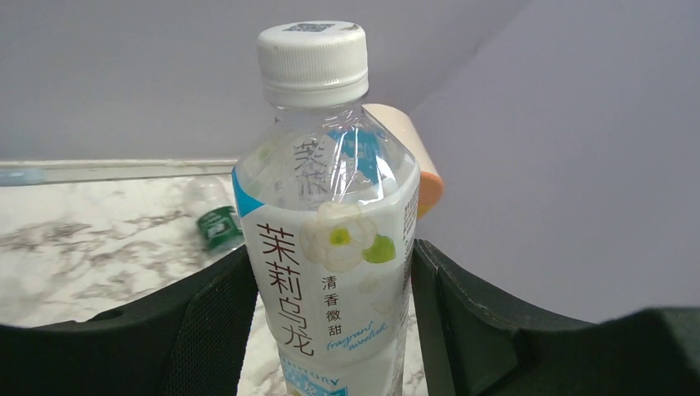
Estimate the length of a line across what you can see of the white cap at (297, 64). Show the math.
Actual size ≈ 2.9 cm
Edges: (260, 67), (366, 61)
Size in the image = √((366 - 260)² + (67 - 61)²) = 106 px
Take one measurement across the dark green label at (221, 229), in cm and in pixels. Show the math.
Actual size ≈ 5.5 cm
Edges: (211, 210), (227, 241)
Size in the image = √((227 - 211)² + (241 - 210)²) = 35 px
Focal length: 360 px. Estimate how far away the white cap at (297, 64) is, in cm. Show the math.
Depth = focal length × actual size / size in the image = 360 × 2.9 / 106 = 9.8 cm
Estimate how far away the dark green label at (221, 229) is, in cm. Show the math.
Depth = focal length × actual size / size in the image = 360 × 5.5 / 35 = 56.6 cm
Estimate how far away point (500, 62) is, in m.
0.79
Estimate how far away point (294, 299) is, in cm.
11.6
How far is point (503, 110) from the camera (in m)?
0.80
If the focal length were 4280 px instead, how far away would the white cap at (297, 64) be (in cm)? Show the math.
Depth = focal length × actual size / size in the image = 4280 × 2.9 / 106 = 117.1 cm
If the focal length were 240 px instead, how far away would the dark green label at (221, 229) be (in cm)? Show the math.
Depth = focal length × actual size / size in the image = 240 × 5.5 / 35 = 37.7 cm
